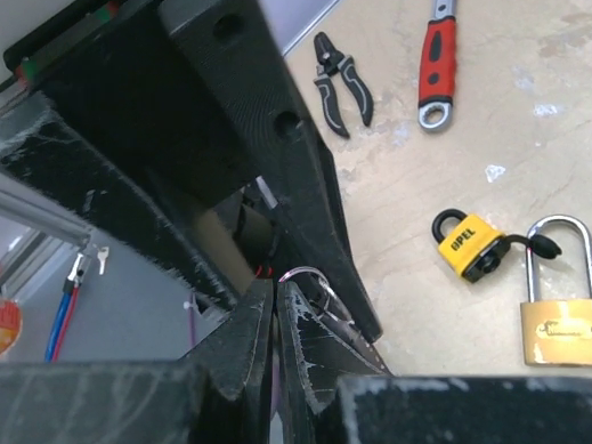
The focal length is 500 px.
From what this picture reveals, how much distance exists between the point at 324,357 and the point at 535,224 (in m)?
0.368

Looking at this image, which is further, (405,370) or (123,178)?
(405,370)

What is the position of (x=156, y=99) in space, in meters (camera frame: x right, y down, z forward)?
(-0.039, -0.034, 0.136)

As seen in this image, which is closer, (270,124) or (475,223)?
(270,124)

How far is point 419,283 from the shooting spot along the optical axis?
44.2 centimetres

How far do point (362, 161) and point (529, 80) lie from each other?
175 mm

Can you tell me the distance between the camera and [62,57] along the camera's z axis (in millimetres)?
119

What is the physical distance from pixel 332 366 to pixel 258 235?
1.419 ft

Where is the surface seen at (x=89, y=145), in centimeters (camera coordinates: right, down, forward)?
(-5.2, -1.9, 12.2)

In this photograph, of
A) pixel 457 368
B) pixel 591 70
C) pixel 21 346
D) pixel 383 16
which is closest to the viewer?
pixel 457 368

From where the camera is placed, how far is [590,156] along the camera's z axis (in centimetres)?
40.0

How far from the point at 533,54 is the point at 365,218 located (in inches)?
8.63

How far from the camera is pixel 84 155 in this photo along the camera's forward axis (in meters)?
0.123

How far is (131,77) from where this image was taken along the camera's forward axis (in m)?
0.128

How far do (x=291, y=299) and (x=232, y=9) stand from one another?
0.070 meters

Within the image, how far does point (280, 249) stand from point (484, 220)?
206 mm

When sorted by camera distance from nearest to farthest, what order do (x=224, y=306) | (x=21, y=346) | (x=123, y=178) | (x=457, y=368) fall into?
(x=123, y=178) → (x=224, y=306) → (x=457, y=368) → (x=21, y=346)

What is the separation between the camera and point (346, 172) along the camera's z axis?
535 mm

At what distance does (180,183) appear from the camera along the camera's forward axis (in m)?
0.163

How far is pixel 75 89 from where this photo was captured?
0.124 meters

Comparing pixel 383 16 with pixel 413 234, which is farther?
pixel 383 16

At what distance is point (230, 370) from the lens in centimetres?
7.9

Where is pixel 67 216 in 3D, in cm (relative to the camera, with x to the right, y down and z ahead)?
(-35.1, -0.9, 74.9)
